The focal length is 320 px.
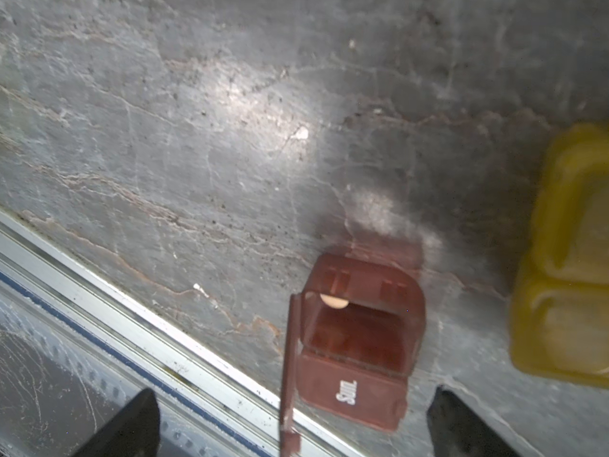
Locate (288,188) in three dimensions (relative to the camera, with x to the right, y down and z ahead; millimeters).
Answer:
(-6, -13, 110)

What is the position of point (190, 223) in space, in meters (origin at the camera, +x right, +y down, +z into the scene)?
(-0.048, -0.002, 0.134)

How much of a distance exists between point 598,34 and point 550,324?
0.06 meters

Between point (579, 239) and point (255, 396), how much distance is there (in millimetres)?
168

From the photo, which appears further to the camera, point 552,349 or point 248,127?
point 248,127

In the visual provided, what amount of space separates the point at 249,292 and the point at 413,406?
86mm

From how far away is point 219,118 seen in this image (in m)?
0.11

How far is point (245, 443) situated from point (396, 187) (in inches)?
7.69

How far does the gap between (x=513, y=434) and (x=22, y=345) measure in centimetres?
33.8

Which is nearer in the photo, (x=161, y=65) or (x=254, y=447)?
(x=161, y=65)

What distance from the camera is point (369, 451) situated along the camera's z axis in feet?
0.56

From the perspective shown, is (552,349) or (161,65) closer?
(552,349)

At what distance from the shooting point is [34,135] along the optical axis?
0.14 m

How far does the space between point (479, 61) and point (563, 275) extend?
50mm

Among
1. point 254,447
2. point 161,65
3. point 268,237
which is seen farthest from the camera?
point 254,447

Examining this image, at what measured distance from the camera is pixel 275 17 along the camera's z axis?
8.6 cm

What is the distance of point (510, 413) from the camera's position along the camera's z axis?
12.7cm

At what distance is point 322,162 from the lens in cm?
10.2

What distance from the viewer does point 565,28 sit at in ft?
0.23

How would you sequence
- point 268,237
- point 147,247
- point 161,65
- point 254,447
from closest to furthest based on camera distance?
point 161,65 < point 268,237 < point 147,247 < point 254,447

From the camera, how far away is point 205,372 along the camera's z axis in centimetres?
18.8

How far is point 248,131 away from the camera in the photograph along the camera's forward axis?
0.10m

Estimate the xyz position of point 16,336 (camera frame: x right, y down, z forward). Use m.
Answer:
(-0.230, 0.080, 0.254)
